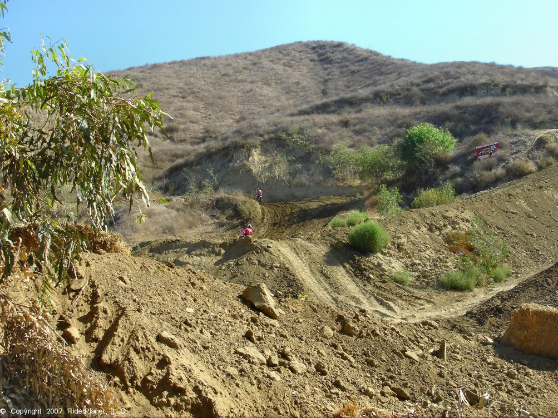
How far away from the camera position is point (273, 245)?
470 inches

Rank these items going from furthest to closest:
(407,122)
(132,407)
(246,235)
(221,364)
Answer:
1. (407,122)
2. (246,235)
3. (221,364)
4. (132,407)

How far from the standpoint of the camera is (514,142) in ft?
71.6

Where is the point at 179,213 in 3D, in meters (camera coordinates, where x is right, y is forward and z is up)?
(-4.93, 21.87, -0.21)

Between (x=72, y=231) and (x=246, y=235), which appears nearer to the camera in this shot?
(x=72, y=231)

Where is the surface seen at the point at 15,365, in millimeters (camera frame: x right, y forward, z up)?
(-2443, 4086, -1454)

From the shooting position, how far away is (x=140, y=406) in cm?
420

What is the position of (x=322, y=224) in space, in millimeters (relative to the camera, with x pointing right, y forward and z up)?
(1763, 17879, -644)

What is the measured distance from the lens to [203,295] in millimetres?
6809

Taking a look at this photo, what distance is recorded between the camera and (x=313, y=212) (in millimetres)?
21518

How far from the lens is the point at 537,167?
19173 mm

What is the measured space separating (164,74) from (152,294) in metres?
59.2

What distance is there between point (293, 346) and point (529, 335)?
3.55m

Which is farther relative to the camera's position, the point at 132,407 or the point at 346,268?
the point at 346,268

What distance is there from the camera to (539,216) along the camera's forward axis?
1516 centimetres

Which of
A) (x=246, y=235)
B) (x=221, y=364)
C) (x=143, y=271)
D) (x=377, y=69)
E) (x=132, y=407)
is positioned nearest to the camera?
(x=132, y=407)

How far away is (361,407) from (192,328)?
2256mm

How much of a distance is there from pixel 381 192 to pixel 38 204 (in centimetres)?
1483

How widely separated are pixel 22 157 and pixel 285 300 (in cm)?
476

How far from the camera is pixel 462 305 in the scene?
32.0ft

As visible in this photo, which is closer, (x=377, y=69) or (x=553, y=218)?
(x=553, y=218)

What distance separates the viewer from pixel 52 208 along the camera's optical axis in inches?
176

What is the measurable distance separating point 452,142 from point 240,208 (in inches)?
446
